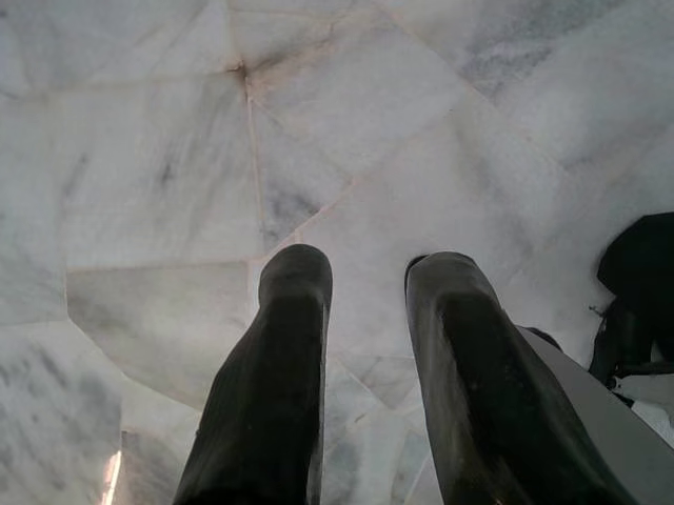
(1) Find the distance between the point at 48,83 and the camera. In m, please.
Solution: 0.710 meters.
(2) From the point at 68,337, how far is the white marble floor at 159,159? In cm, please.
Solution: 34.4 centimeters.
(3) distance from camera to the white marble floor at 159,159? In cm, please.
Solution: 68.4 centimeters.
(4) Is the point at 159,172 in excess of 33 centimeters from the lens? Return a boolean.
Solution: True
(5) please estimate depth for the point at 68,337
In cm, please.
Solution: 72.1 centimeters.
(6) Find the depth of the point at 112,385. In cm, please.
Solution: 71.4 centimeters.
